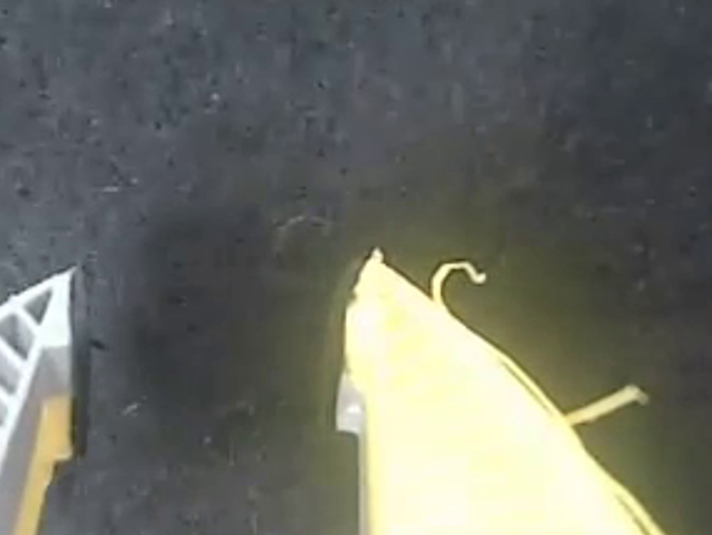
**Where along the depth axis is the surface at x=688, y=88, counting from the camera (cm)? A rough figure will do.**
13 cm

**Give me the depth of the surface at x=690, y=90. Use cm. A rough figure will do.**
13 cm

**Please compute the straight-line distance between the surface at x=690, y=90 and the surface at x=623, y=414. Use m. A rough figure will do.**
0.04 m

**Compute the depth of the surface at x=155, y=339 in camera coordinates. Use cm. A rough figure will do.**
13 cm

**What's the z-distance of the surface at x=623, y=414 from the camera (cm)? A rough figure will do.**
13 cm

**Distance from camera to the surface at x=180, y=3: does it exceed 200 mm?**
No

